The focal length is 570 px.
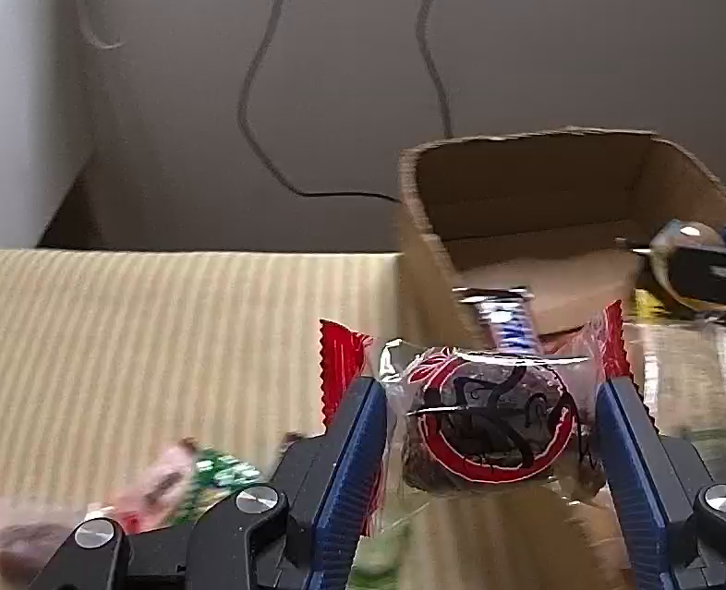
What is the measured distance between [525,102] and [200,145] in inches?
14.17

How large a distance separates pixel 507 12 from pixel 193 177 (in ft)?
1.274

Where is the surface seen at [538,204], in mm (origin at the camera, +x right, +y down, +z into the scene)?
(101, -52, 313)

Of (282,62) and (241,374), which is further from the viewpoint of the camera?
(282,62)

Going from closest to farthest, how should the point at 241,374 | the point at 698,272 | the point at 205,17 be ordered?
the point at 698,272
the point at 241,374
the point at 205,17

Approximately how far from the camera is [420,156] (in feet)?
0.894

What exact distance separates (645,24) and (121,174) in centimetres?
61.8

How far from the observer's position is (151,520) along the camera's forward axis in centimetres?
20.2

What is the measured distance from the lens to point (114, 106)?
0.566m

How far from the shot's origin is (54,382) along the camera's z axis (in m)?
0.244

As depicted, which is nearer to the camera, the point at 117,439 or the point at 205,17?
the point at 117,439

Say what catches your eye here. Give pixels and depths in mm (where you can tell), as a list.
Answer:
- striped cloth (87, 331): 266 mm
- cardboard box (550, 166): 299 mm
- egg (677, 239)

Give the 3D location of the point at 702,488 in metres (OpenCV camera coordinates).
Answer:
(0.049, 0.031, 0.071)

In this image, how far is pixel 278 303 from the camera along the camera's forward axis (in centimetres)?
28.5

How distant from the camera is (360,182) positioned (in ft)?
2.085

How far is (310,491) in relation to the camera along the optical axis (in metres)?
0.085

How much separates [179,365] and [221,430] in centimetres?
4.2

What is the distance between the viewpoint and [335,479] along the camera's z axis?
89 millimetres
